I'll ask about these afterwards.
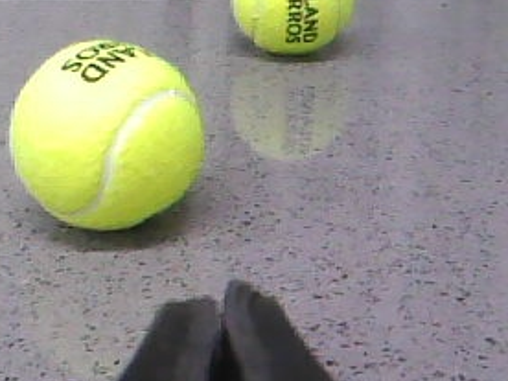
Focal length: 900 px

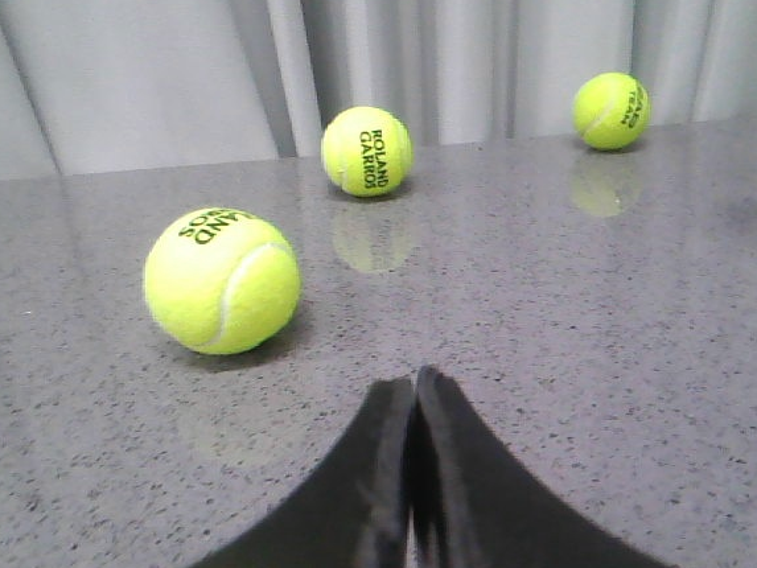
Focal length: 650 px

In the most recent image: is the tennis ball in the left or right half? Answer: Left.
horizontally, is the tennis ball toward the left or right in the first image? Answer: Left.
